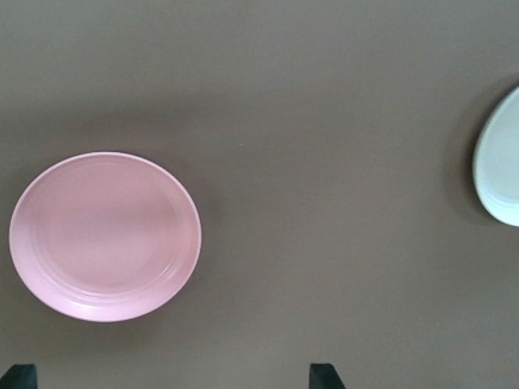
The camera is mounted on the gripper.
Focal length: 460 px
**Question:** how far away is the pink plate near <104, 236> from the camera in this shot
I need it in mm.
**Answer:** 510 mm or so.

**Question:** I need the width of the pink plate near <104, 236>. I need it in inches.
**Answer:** Maybe 8 in.

